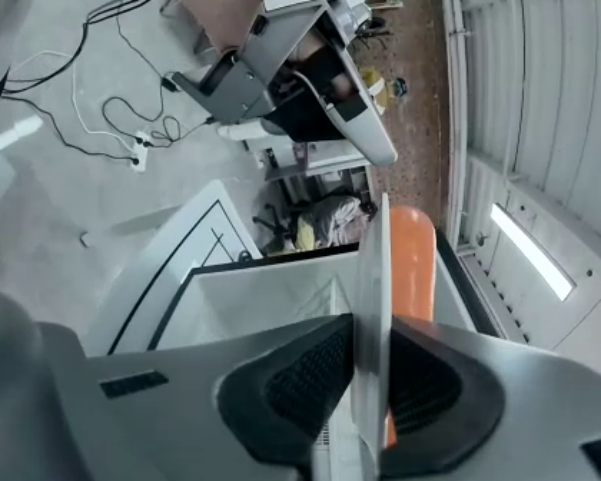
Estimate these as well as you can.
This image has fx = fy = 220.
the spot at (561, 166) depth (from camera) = 0.82 metres
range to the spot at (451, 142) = 2.00 metres
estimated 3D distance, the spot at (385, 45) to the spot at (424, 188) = 1.96 metres
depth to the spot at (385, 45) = 1.67 metres
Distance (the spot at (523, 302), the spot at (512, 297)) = 0.20 metres
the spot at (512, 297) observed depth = 1.86 metres
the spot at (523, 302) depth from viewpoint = 1.66 metres
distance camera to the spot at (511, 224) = 1.30 metres
